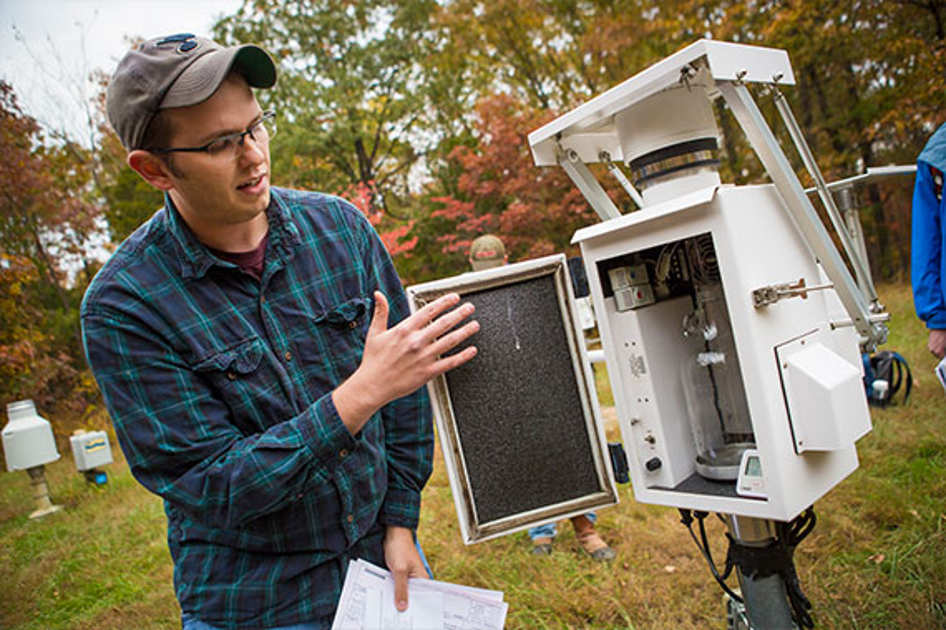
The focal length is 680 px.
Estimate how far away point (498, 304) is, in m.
1.252
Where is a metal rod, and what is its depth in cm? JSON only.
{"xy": [800, 208], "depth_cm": 113.8}
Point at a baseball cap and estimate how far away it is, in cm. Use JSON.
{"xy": [176, 78], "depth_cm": 101.5}
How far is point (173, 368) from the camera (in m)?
1.067
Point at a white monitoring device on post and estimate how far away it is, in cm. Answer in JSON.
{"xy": [716, 292], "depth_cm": 125.8}
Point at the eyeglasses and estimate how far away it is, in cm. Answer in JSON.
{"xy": [233, 138], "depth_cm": 106.5}
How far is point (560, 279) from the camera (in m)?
1.264
